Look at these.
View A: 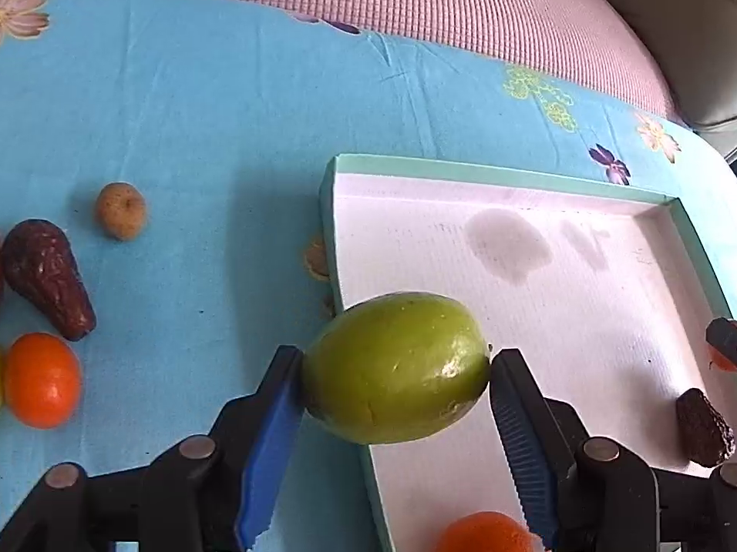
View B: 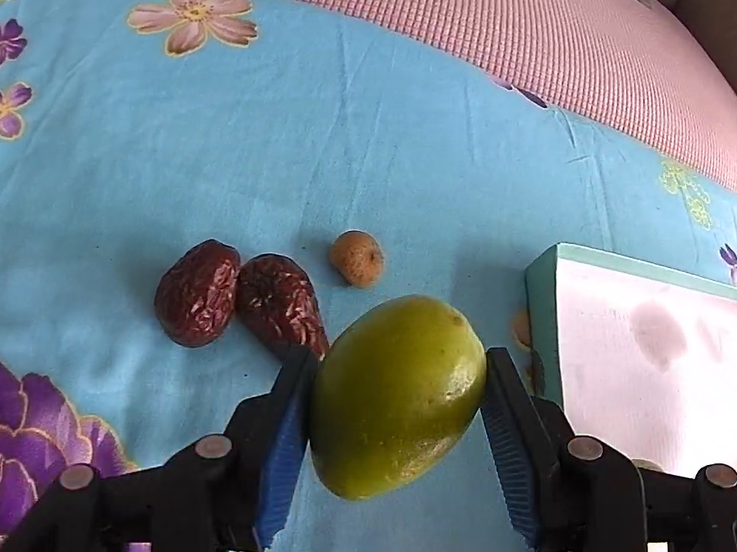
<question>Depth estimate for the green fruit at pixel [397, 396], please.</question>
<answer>about 9.4 cm</answer>
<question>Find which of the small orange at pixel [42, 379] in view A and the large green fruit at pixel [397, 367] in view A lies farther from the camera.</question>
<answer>the small orange</answer>
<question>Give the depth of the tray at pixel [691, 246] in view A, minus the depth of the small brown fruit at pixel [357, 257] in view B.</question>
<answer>11.5 cm</answer>
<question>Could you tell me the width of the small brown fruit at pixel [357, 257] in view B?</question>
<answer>about 2.7 cm</answer>
